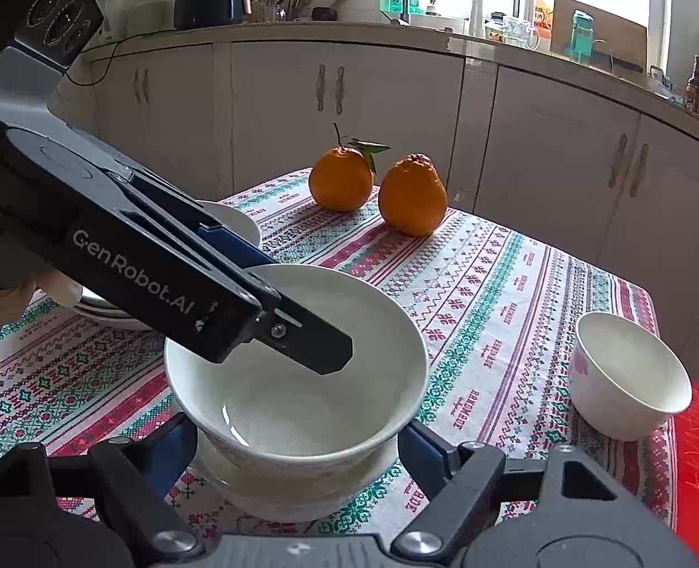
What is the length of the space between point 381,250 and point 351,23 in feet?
2.816

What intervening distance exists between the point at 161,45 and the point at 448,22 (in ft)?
3.450

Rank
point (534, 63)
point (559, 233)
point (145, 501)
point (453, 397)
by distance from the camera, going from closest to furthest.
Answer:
1. point (145, 501)
2. point (453, 397)
3. point (534, 63)
4. point (559, 233)

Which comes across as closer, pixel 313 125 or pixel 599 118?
pixel 599 118

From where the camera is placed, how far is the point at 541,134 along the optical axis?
927 millimetres

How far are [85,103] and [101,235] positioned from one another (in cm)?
198.4

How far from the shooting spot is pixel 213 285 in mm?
89

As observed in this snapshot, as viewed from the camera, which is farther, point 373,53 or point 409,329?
point 373,53

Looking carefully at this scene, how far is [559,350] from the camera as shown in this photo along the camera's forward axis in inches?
13.07

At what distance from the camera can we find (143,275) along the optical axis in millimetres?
82

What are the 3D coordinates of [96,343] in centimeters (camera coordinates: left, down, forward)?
(19.2, 4.2, 27.3)

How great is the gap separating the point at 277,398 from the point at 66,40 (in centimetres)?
17.5

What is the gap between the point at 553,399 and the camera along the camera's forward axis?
284 mm

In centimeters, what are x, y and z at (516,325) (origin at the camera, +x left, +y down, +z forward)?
(-15.3, 3.5, 35.9)

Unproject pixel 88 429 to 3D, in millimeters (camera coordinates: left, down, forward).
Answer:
(159, 87, 208)

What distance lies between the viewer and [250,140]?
131.9cm

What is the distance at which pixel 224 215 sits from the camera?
38.8 cm

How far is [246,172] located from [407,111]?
0.613m

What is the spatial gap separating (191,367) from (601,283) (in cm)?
49.2

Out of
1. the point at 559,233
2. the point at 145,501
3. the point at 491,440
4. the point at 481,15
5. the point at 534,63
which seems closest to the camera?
the point at 145,501

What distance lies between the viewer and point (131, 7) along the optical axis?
1328 mm

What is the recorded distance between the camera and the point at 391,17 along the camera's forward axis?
127.6 cm

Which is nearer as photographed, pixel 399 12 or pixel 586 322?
pixel 586 322
